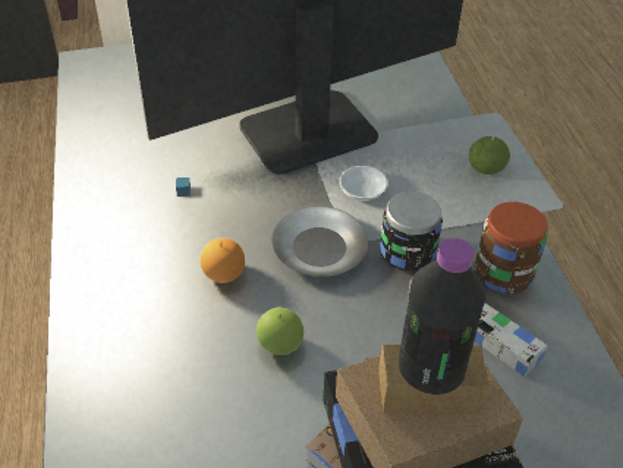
The distance of the bottle seen at (441, 320) from the monitor seen at (299, 0) is about 0.71 m.
Relative to the camera, the monitor seen at (299, 0) is deeper than the bottle seen at (441, 320) by 0.53 m.
From where the picture was taken, the jar seen at (510, 247) is about 1.19 m away.
With the spot at pixel (200, 317) set to zero depth, the spot at pixel (503, 184) sits at 0.21 m.
Between the jar seen at (510, 247) and the plate seen at (320, 241), the distance is 0.29 m.
Of the two, the spot at pixel (290, 144) and the spot at pixel (192, 352), the one nearest the camera is the spot at pixel (192, 352).
Looking through the camera, the plate seen at (320, 241) is about 1.32 m away.
